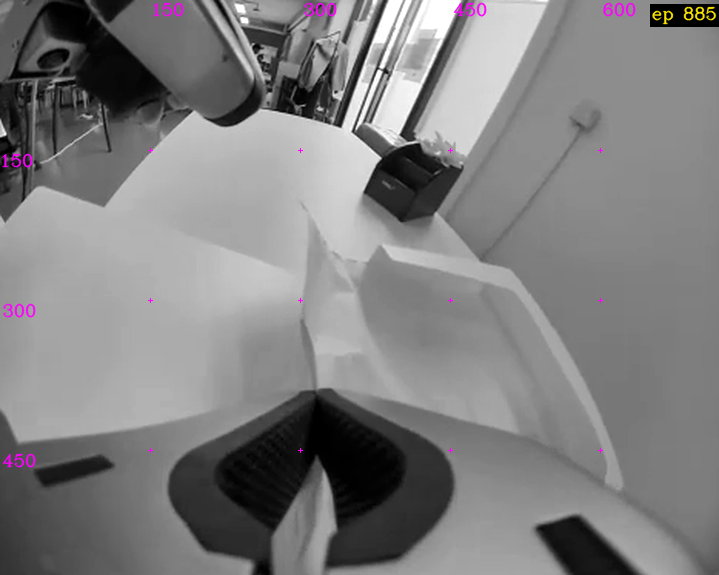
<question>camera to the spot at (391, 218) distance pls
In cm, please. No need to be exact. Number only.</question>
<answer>40</answer>
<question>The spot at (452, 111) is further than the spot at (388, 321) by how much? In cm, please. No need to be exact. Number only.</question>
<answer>117</answer>
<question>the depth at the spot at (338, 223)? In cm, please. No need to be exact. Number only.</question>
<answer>32</answer>
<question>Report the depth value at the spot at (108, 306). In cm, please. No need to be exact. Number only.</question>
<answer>11</answer>
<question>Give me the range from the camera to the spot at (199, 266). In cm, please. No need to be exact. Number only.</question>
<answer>18</answer>
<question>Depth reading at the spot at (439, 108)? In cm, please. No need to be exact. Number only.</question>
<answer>148</answer>
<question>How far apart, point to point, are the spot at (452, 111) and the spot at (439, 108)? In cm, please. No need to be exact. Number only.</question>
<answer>14</answer>
